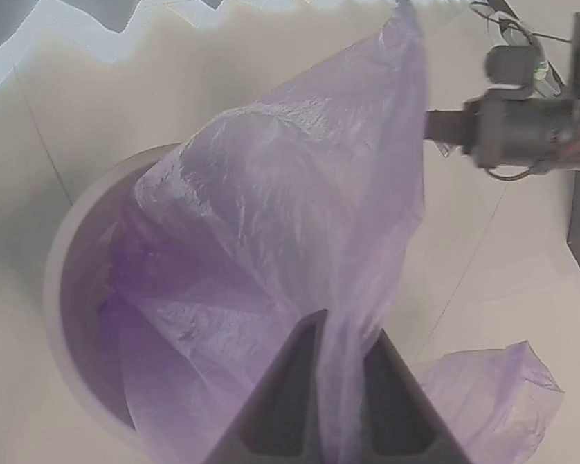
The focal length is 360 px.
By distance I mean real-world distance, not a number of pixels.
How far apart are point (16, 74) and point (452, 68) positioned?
112.2 centimetres

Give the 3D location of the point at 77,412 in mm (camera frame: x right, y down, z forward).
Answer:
(-235, 212, 370)

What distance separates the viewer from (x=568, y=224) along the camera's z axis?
1.103 metres

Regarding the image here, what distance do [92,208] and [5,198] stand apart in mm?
262

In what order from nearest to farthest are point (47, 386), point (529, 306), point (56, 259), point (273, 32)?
point (56, 259) → point (47, 386) → point (273, 32) → point (529, 306)

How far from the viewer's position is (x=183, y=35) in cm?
54.2

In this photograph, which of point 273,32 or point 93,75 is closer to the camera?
point 93,75

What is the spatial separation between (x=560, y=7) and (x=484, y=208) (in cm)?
129.5

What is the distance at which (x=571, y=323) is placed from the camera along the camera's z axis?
37.04 inches

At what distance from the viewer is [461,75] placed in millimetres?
994

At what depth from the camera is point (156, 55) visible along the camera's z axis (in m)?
0.512

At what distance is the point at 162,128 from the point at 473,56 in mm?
1149

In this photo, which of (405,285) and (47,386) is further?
(405,285)

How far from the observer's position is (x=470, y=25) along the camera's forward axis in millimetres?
1175

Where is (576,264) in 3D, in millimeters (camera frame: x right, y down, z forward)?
(995, 177, 1061)

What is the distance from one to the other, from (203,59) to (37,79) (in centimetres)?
26.7

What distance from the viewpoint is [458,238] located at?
0.765 meters

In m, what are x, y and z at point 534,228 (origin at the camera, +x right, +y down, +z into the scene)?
(0.738, 0.026, 0.961)

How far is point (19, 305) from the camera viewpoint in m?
0.366

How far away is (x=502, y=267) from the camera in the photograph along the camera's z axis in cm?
82.0

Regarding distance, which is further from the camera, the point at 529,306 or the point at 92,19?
the point at 529,306

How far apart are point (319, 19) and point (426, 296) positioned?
2.144ft

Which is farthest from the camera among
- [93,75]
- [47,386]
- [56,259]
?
[93,75]
